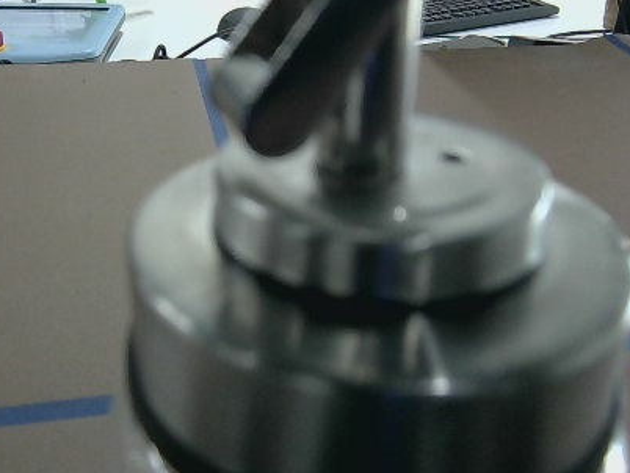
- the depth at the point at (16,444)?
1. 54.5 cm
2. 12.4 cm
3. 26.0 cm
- 3
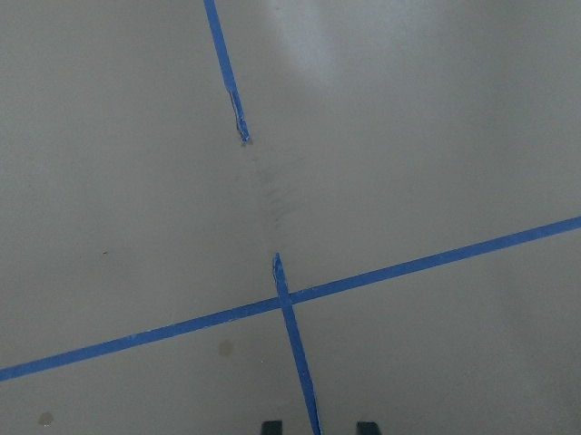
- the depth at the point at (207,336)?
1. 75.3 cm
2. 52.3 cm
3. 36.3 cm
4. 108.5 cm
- 3
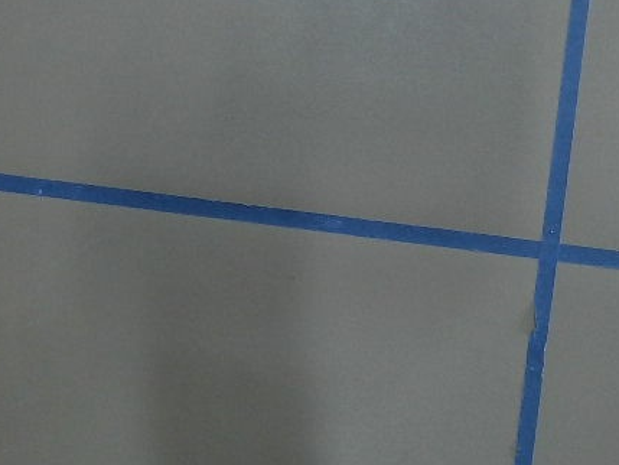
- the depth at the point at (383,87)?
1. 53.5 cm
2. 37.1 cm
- 2
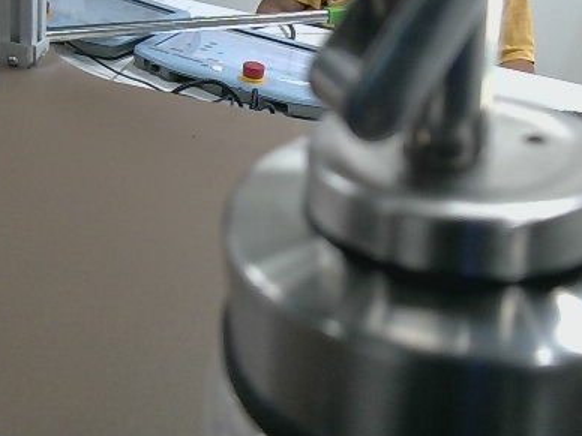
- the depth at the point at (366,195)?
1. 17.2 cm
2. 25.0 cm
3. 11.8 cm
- 1
